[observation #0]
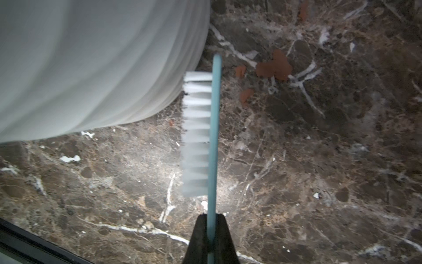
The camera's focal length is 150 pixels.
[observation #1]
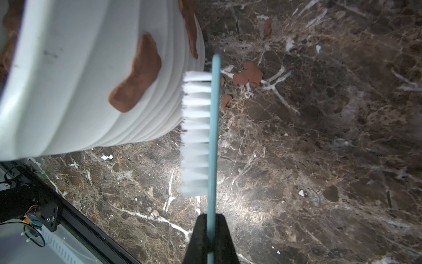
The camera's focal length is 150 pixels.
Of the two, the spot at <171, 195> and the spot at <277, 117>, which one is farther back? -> the spot at <171, 195>
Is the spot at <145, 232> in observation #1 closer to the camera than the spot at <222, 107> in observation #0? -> nope
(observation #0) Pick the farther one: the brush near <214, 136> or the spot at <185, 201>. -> the spot at <185, 201>
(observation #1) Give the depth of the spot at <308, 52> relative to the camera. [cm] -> 17.4 cm
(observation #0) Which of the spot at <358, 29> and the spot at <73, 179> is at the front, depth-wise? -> the spot at <358, 29>
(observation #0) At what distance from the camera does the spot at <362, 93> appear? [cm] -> 16.1 cm
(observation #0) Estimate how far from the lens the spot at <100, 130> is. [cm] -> 19.2 cm
